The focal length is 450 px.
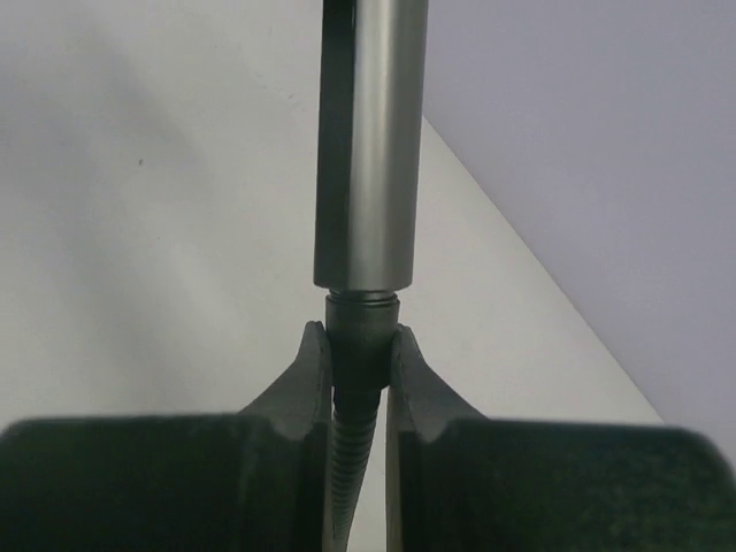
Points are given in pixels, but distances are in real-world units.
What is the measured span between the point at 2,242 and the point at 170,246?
9.4 centimetres

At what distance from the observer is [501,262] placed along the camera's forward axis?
601 mm

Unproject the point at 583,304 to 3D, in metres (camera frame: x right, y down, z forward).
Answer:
(0.327, 0.034, 0.682)

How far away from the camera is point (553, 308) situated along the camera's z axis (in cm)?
63.0

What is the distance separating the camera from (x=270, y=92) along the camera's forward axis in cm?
47.5

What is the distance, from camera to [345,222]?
0.120 metres

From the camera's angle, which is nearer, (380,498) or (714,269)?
(380,498)

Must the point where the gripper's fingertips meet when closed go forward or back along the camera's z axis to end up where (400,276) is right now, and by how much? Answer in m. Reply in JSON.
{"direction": "back", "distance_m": 0.023}

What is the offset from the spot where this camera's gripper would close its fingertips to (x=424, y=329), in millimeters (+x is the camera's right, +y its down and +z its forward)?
(56, 29, 293)

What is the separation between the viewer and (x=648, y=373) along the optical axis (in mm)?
669

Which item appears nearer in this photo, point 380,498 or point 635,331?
point 380,498

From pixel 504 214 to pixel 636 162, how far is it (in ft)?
0.625

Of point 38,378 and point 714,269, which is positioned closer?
point 38,378

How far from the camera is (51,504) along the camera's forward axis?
0.101 feet

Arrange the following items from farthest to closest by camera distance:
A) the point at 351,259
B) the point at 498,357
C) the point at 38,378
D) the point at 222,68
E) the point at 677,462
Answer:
the point at 498,357 > the point at 222,68 > the point at 38,378 > the point at 351,259 > the point at 677,462

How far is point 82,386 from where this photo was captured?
0.816 ft

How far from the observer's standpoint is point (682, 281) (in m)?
0.594

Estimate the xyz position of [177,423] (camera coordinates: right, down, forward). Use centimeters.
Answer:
(-1.5, 1.1, 3.4)

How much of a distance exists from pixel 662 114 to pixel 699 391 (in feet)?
1.290

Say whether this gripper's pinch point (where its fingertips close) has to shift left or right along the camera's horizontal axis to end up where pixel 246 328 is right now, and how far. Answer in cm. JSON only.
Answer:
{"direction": "left", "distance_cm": 8.8}

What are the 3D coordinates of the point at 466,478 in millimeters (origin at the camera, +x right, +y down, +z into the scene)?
(9, 18, 40)

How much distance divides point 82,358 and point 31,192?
11.5 cm

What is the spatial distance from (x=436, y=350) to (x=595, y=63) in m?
0.415

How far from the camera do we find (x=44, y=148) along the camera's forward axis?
300mm

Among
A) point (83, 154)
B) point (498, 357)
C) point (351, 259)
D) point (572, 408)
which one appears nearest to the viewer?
point (351, 259)

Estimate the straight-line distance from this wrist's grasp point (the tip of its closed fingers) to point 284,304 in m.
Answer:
0.218

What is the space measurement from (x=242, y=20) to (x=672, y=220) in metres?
0.582
